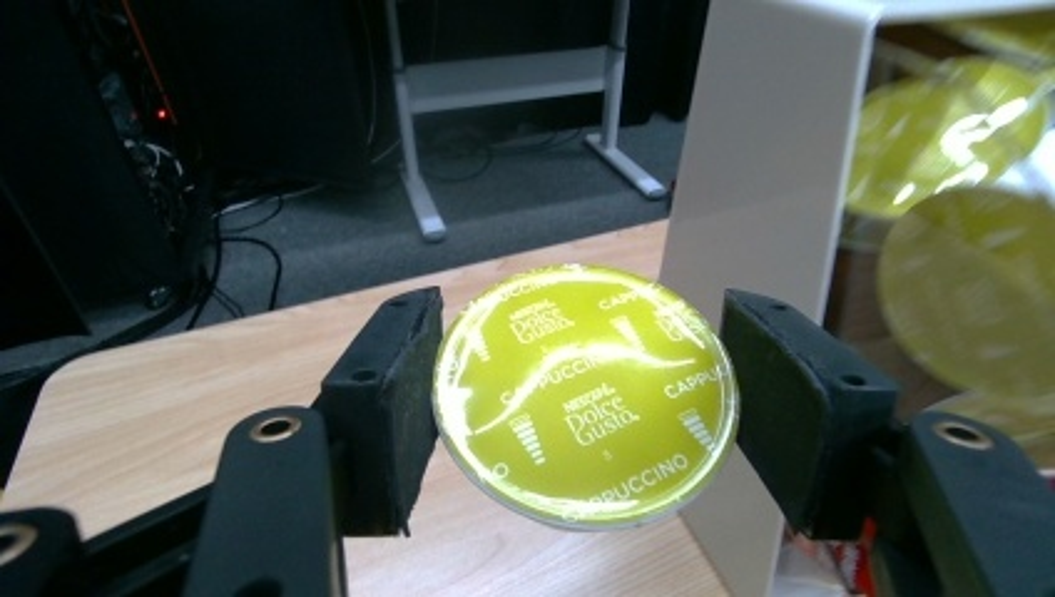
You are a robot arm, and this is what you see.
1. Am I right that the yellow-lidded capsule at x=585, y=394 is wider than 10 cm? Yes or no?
no
